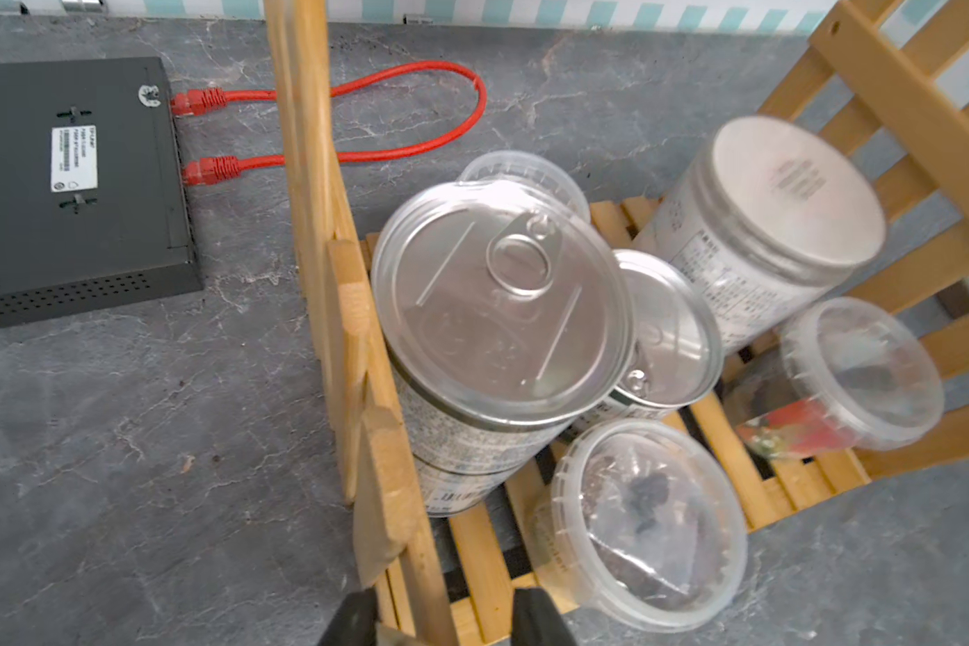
### Hey, how wide's the white-lidded jar at (766,225)? Round it.
9 cm

### The white-lidded silver canister at (502,297) or the white-lidded jar at (766,225): which one is nearer the camera?
the white-lidded silver canister

### How much distance separates the camera from the black box at (80,240)? Round it.
24 cm

### Estimate how far the white-lidded jar at (766,225) lies from the white-lidded silver canister at (502,297) in the physical scene. Round it.
14 cm

